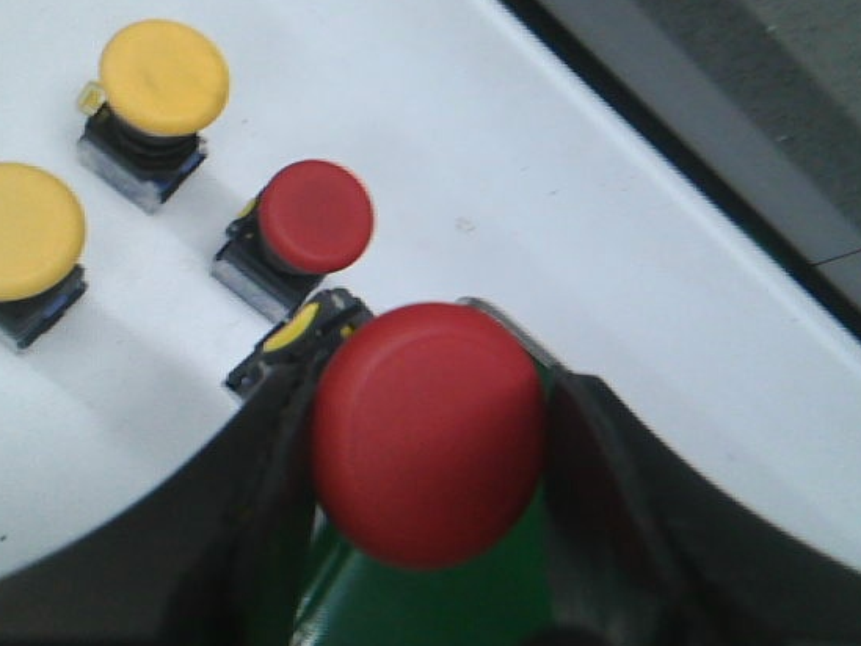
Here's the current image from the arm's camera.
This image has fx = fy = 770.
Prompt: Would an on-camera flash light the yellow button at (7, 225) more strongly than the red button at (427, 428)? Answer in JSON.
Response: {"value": "no"}

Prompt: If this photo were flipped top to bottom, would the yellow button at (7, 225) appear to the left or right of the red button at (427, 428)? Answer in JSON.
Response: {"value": "left"}

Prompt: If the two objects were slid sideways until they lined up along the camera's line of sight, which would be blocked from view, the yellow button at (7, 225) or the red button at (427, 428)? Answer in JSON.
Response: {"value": "the yellow button"}

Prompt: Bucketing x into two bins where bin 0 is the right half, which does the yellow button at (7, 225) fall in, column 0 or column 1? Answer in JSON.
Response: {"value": "column 1"}

